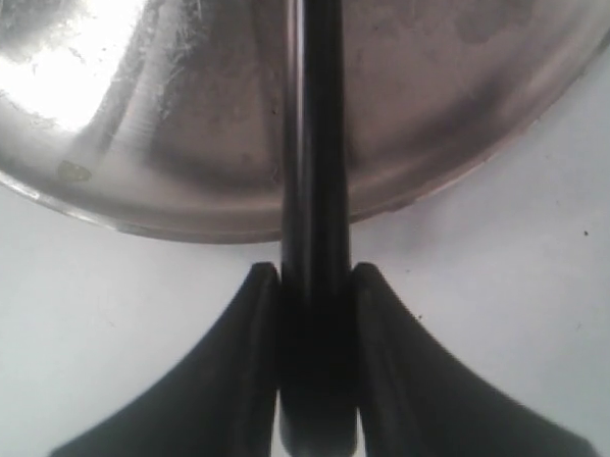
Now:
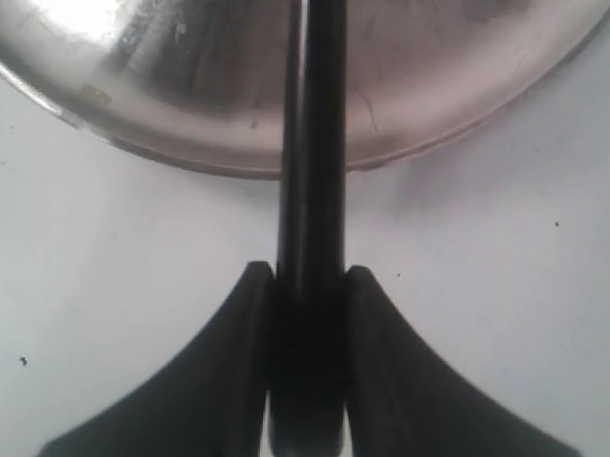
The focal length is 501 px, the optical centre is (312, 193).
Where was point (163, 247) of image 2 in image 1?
[151, 314]
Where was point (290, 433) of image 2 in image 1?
on the gripper
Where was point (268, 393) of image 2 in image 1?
on the gripper
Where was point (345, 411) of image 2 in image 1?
on the gripper
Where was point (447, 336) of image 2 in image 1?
hidden
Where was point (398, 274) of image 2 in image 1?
hidden
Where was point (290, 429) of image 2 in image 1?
on the gripper
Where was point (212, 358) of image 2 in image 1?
on the gripper
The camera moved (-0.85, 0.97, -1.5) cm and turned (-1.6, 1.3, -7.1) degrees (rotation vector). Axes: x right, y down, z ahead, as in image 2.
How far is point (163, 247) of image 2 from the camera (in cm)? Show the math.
Match in image 1: (151, 314)
Lens distortion: small
Corrected for the turn = (151, 314) rotated by (1.6, -1.3, 7.1) degrees = (126, 279)
Shift in x = 126 − 163 = -37 px
Pixels from centre = 126 − 312 = -186 px
Depth = (focal length × move right − pixels from centre × move ahead) ÷ shift = (501 × (-0.85) − (-186) × (-1.5)) ÷ (-37) = (-425.85 − 279) ÷ (-37) = -704.85 ÷ (-37) = 19.1 cm
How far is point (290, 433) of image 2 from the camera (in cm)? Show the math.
Match in image 1: it moves with the camera, so can't triangulate
Depth by eye ≈ 6.5 cm
